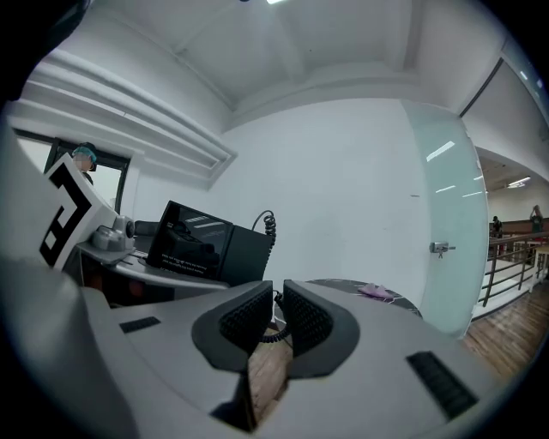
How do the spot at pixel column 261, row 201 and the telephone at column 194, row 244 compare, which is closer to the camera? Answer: Should be the telephone at column 194, row 244.
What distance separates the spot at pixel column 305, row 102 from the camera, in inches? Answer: 47.2 in or so.
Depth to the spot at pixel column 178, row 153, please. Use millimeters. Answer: Looks like 1270 mm.
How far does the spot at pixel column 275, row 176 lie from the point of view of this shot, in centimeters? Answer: That's 125.1 cm.
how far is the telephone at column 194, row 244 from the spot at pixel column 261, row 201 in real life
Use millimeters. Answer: Roughly 1202 mm.
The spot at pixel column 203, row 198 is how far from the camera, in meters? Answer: It's about 1.628 m away.
